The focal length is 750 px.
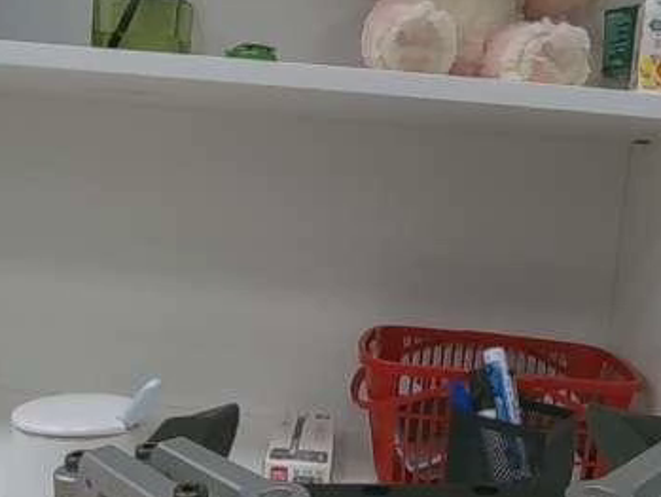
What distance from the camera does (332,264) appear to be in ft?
2.58

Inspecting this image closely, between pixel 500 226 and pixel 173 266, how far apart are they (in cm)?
34.8

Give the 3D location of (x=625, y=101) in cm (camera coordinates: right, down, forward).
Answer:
(21.1, -10.4, 52.0)

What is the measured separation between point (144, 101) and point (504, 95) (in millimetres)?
387

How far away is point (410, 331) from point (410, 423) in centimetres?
16.1

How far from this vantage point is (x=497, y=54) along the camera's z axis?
0.59 metres

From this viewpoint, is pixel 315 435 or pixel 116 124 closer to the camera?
pixel 315 435

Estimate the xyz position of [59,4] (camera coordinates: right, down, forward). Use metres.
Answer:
(-0.282, -0.254, 0.798)

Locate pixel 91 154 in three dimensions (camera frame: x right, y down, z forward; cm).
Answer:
(-25.1, -9.9, 80.6)

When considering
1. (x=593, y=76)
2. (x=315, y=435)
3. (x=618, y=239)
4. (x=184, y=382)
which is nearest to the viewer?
(x=593, y=76)

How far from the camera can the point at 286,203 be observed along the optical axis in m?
0.79

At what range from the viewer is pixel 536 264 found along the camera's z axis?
2.512 feet

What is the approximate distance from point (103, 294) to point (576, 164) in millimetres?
518

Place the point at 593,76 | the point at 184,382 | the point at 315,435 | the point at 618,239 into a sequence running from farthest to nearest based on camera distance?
the point at 184,382 → the point at 618,239 → the point at 315,435 → the point at 593,76

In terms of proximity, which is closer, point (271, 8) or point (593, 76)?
point (593, 76)

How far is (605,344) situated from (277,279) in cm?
35.0

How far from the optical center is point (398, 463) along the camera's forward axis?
0.63 metres

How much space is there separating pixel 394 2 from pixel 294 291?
12.92 inches

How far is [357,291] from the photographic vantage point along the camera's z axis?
0.79 metres

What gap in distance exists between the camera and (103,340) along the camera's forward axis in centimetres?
82.2

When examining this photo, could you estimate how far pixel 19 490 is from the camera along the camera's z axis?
46.5cm

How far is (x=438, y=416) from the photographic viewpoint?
612 millimetres

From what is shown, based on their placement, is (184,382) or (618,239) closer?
(618,239)
